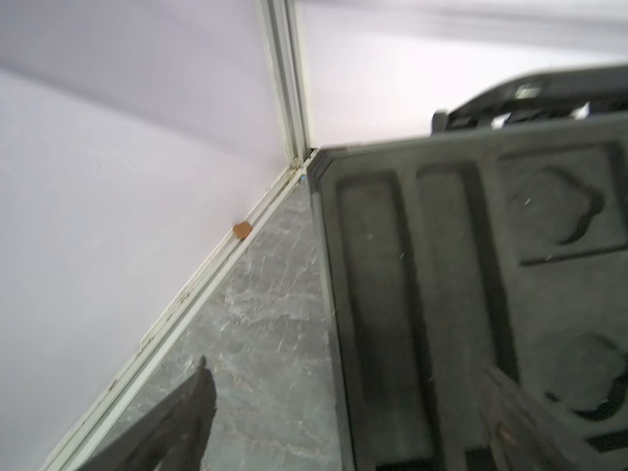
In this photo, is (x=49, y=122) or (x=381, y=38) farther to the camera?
(x=381, y=38)

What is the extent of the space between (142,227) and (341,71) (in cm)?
30.0

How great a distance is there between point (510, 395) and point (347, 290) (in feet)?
0.34

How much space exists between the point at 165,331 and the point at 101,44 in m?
0.27

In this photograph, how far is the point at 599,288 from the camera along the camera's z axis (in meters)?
0.15

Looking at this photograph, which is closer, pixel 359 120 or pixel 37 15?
pixel 37 15

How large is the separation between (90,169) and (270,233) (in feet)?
0.59

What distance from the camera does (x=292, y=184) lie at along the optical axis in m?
0.42

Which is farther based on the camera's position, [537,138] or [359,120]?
[359,120]

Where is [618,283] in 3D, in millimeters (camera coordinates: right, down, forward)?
(193, 28, 151)

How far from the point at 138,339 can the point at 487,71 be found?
49.5cm

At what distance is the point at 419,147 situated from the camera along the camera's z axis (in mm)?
162

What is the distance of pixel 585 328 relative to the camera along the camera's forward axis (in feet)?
0.50

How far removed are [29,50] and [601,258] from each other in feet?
1.28

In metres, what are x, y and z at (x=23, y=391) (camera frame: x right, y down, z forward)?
(-0.233, 0.118, 0.241)

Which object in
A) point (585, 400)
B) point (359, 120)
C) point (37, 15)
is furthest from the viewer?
point (359, 120)

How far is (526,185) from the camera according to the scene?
0.557ft

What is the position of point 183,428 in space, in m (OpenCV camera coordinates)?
(-0.038, 0.053, 0.083)

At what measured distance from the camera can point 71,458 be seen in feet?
0.85

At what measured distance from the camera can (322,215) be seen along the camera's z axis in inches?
6.34

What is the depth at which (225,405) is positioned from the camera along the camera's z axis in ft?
0.78

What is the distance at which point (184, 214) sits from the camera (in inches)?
13.18

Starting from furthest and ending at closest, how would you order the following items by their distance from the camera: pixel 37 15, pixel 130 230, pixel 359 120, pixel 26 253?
1. pixel 359 120
2. pixel 130 230
3. pixel 26 253
4. pixel 37 15
